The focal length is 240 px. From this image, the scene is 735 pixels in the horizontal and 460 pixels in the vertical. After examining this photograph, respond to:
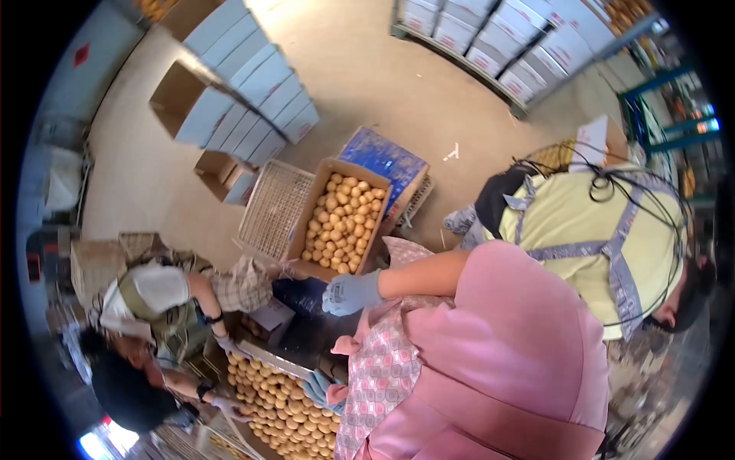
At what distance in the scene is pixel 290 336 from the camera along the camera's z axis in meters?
1.022

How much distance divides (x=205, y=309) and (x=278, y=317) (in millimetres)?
343

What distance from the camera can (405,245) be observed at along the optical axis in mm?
778

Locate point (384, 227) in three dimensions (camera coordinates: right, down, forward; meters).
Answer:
(0.043, -0.032, 1.034)

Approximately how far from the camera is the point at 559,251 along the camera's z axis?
38.0 cm

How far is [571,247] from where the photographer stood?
34.8 cm

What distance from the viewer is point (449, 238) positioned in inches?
55.83

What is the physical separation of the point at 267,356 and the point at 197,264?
421mm

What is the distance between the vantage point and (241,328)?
3.324 ft

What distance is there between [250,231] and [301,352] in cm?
70.3

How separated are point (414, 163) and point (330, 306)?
79.4 centimetres

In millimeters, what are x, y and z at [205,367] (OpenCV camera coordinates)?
(-1072, 839, 1012)

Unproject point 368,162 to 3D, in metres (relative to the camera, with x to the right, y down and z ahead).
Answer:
(-0.029, -0.337, 1.064)

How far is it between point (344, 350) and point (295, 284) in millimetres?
788

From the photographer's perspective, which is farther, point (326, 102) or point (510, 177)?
point (326, 102)

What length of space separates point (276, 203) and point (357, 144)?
528 mm

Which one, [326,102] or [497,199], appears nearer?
[497,199]

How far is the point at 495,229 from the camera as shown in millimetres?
627

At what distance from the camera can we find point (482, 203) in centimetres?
67.4

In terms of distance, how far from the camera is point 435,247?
148.0 centimetres

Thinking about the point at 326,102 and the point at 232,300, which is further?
the point at 326,102
